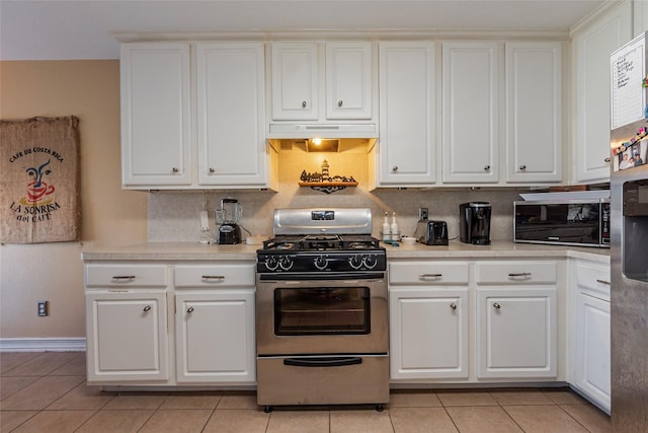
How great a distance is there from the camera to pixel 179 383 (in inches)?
82.4

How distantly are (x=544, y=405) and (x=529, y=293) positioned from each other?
2.12ft

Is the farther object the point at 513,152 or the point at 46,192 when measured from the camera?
the point at 46,192

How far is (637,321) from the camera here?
1.38 m

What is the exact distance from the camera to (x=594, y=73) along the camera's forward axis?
2.14 metres

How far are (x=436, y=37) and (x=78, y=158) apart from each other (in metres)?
2.94

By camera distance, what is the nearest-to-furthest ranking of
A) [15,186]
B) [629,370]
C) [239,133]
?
1. [629,370]
2. [239,133]
3. [15,186]

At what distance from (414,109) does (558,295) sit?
4.87 ft

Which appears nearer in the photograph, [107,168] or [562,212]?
[562,212]

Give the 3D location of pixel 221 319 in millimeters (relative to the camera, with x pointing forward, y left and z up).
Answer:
(2057, 621, -625)

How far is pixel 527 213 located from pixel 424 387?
139 centimetres

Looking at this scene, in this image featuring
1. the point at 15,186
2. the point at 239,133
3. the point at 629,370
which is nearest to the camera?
the point at 629,370

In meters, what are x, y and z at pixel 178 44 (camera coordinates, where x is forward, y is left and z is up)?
(2.33, 1.00, 1.18)

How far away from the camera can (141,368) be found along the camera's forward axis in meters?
2.08

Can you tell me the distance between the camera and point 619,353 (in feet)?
4.84

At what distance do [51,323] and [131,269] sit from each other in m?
1.48

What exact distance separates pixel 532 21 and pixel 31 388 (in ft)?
13.5

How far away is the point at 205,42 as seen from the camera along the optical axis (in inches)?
91.8

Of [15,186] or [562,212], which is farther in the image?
[15,186]

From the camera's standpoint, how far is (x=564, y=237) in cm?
218

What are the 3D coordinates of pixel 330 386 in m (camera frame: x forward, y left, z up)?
(1.96, -0.04, -0.98)

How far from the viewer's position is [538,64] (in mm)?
2342

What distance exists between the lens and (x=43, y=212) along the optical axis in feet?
9.14
